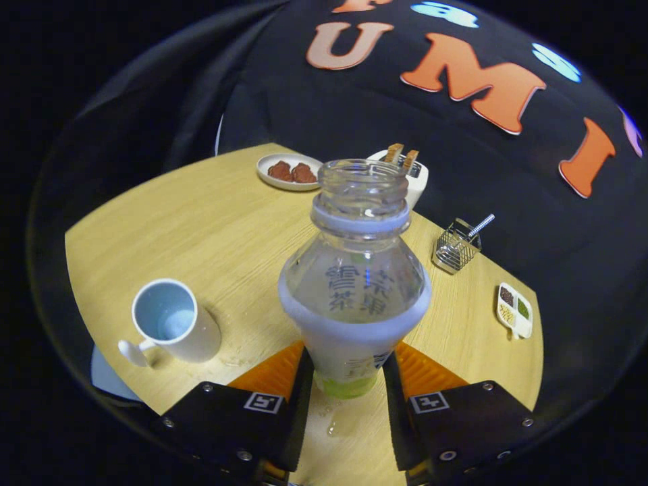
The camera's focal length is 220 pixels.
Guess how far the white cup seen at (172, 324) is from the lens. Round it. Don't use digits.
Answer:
twenty-four centimetres
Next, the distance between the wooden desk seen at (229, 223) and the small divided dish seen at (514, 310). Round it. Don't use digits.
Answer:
sixty-nine centimetres
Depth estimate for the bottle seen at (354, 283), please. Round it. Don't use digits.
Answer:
seven centimetres
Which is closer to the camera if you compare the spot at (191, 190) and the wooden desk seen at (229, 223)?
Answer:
the wooden desk seen at (229, 223)
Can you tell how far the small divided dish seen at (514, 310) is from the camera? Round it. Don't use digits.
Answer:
thirty-six centimetres
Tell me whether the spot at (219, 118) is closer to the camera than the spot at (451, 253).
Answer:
nope
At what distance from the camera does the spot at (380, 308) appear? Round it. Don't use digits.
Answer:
seven centimetres
